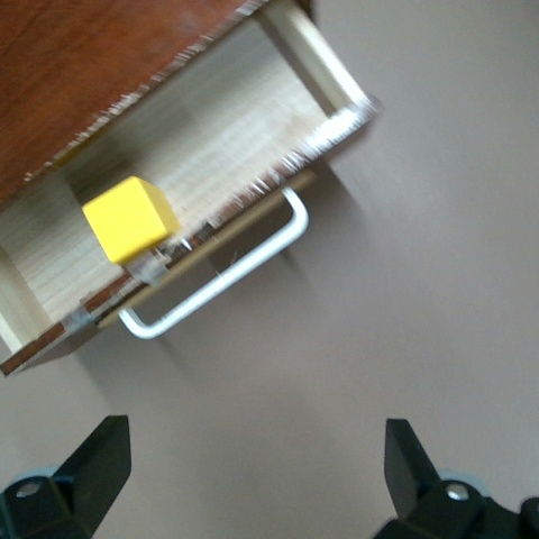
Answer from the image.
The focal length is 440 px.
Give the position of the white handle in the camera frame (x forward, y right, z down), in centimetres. (32.5, -0.3, -2.6)
